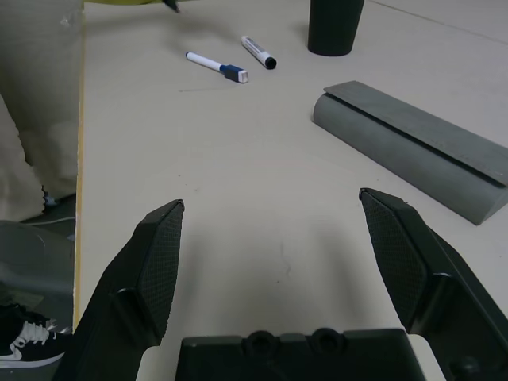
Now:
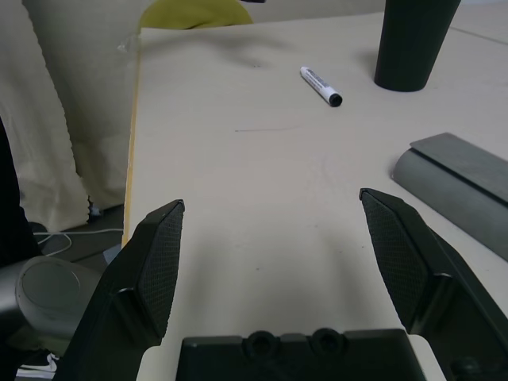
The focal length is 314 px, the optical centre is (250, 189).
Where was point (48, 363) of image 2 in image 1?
[12, 351]
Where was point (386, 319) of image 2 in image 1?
[301, 219]
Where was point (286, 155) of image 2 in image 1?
[225, 109]
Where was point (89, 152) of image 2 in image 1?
[38, 139]
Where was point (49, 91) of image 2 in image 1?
out of view
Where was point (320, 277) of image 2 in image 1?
[249, 195]
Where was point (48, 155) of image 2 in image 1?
out of view
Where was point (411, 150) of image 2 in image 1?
[326, 95]
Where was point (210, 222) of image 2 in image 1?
[157, 163]
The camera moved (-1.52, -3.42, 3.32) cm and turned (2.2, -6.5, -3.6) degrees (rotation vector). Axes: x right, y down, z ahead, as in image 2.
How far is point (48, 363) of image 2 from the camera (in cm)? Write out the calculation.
Same point in image 1: (12, 351)
Lens distortion: small
Without the rotation = (12, 351) rotated by (-2.2, 6.5, 3.6) degrees = (51, 340)
Disparity in y = 340 - 363 = -23 px
Pixels from centre = 340 - 189 = 151 px
Depth = (focal length × move down - pixels from centre × move ahead) / disparity = (314 × (-3.42) - 151 × 3.32) / (-23) = (-1073.88 - 501.32) / (-23) = -1575.2 / (-23) = 68.5 cm
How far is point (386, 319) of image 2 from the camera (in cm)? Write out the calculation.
Same point in image 1: (301, 219)
Lens distortion: small
Without the rotation = (301, 219) rotated by (-2.2, 6.5, 3.6) degrees = (336, 237)
Disparity in y = 237 - 319 = -82 px
Pixels from centre = 237 - 189 = 48 px
Depth = (focal length × move down - pixels from centre × move ahead) / disparity = (314 × (-3.42) - 48 × 3.32) / (-82) = (-1073.88 - 159.36) / (-82) = -1233.24 / (-82) = 15.0 cm
